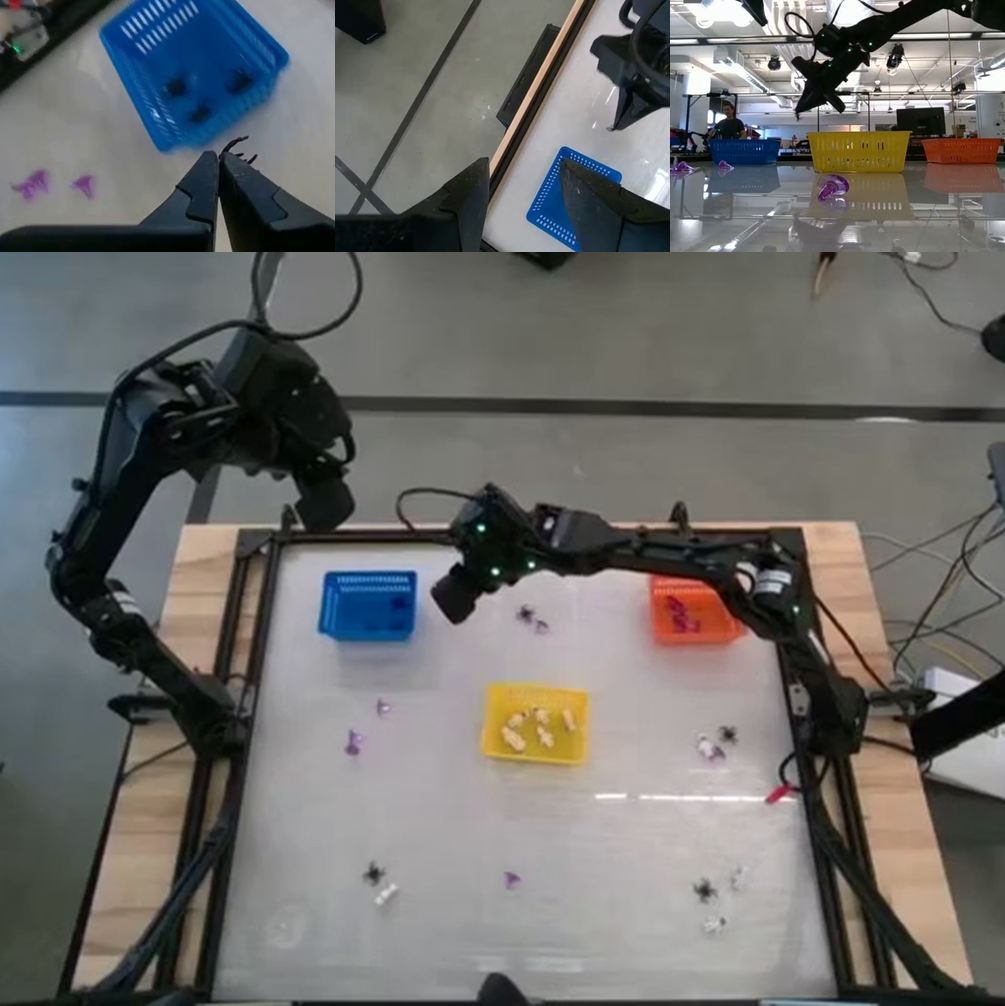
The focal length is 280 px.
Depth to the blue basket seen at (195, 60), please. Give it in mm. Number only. 280
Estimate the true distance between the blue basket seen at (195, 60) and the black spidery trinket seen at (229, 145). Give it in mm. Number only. 94
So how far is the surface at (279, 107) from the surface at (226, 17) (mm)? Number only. 95
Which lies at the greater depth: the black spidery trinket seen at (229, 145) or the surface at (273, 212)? black spidery trinket seen at (229, 145)
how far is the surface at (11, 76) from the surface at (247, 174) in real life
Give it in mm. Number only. 403
